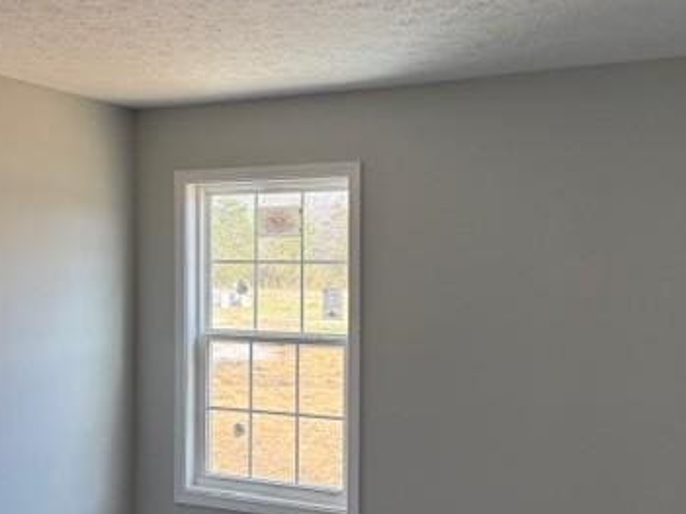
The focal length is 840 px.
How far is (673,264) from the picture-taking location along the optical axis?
10.3ft

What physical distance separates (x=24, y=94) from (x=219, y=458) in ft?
6.30

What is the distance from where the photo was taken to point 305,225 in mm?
4005

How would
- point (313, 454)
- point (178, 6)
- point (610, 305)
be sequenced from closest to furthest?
point (178, 6) < point (610, 305) < point (313, 454)

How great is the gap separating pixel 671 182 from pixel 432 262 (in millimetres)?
999

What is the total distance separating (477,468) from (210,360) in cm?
149

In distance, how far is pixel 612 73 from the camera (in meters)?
3.28

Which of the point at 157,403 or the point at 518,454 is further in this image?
the point at 157,403

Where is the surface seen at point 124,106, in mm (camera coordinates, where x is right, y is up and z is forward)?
(-1086, 744, 4261)

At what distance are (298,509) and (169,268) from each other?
52.9 inches

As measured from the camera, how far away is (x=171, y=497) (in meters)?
4.17

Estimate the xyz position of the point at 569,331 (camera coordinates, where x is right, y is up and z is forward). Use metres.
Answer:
(0.90, -0.30, 3.31)

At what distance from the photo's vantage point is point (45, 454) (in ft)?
12.4

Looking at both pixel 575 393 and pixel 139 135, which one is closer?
pixel 575 393

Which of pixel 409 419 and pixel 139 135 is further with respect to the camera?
pixel 139 135

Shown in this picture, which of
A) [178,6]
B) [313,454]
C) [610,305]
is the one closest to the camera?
[178,6]

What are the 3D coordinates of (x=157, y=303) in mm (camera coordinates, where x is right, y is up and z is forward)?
(-932, -239, 4261)

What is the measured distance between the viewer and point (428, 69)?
3.39 m

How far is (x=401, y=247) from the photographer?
3.65 m

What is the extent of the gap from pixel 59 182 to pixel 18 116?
35 cm

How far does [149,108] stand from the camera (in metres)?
4.30

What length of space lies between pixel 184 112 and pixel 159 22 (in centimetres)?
144

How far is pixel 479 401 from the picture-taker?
11.4ft
